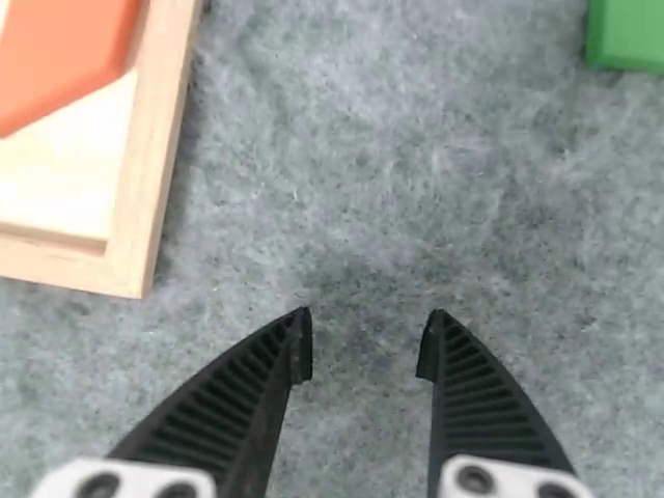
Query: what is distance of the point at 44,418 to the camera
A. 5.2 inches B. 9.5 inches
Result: A
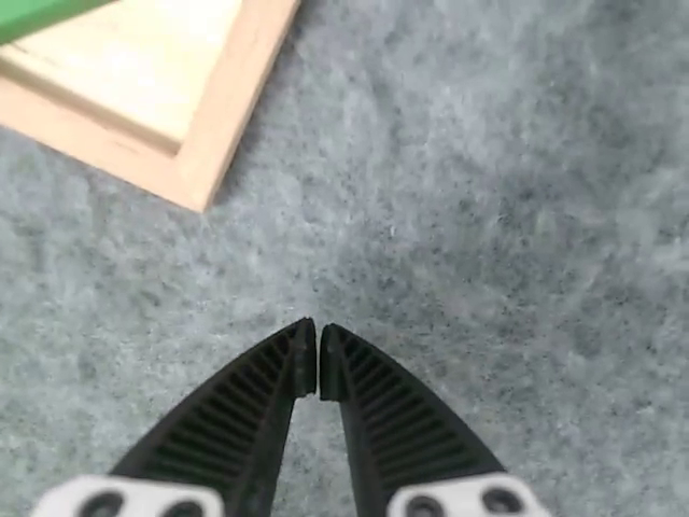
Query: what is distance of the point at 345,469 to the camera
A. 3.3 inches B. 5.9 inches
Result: B
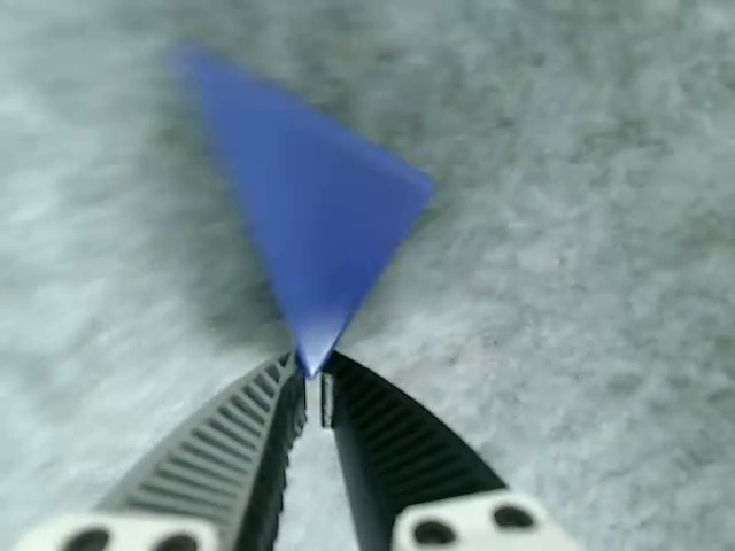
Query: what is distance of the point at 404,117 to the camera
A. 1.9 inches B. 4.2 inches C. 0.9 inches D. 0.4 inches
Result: B
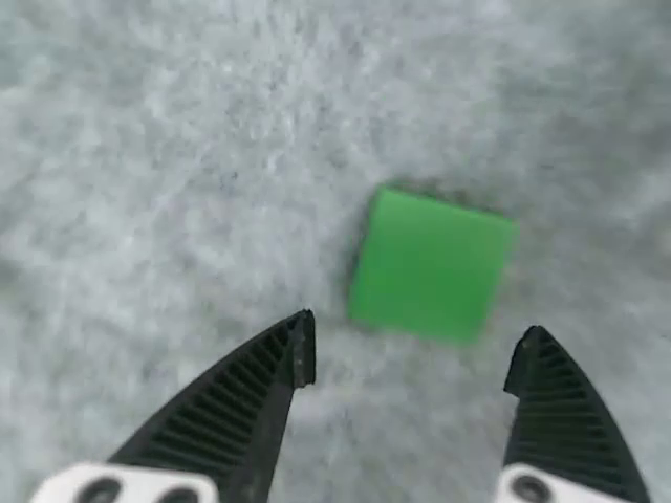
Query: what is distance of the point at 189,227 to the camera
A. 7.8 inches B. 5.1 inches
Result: B
